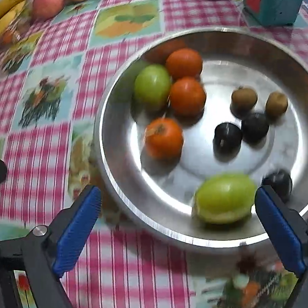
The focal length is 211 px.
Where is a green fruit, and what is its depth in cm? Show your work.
Pixel: (152, 87)
Edge pixels: (146, 110), (158, 64)
Size in the image = √((158 - 146)² + (110 - 64)²) = 48 px
Actual size ≈ 5.0 cm
Depth = focal length · actual size / size in the image = 211 · 5.0 / 48 = 22.0 cm
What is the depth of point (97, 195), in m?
0.101
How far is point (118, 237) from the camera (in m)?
0.172
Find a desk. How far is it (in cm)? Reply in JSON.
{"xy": [116, 279], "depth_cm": 15.1}
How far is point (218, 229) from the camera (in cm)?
15.8
